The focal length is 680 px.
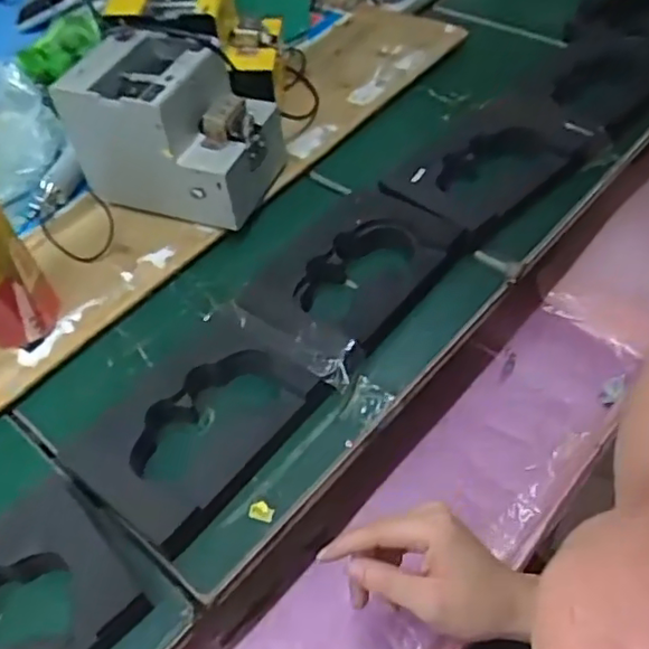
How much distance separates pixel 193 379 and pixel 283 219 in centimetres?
23.7

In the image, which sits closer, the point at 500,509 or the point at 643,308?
the point at 500,509

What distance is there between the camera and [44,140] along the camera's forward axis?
79.9 centimetres

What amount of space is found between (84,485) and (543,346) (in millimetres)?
468

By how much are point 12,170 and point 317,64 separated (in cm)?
41.8

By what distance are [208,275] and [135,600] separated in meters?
0.331

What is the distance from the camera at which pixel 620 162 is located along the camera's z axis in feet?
2.470

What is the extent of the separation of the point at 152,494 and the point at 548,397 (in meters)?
0.396

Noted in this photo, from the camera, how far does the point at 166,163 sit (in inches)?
26.31

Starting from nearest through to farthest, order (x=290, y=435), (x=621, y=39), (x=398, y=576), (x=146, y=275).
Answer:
1. (x=398, y=576)
2. (x=290, y=435)
3. (x=146, y=275)
4. (x=621, y=39)

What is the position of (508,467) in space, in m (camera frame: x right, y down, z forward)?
(0.170, 0.132, 0.627)

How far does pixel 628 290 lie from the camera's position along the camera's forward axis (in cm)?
74.2

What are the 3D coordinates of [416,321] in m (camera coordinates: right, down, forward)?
(0.085, -0.003, 0.624)

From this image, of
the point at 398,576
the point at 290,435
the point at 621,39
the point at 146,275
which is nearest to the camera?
the point at 398,576

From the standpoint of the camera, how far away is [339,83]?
90.2 cm

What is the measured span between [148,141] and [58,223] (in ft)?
0.563

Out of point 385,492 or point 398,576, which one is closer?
point 398,576

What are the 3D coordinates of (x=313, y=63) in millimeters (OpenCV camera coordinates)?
(-15, -358, 927)

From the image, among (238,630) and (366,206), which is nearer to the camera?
(238,630)

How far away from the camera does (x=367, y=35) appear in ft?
3.114

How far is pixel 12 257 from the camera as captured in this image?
0.579m

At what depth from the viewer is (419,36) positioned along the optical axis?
0.942 m

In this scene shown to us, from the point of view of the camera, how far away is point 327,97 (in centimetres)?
87.3
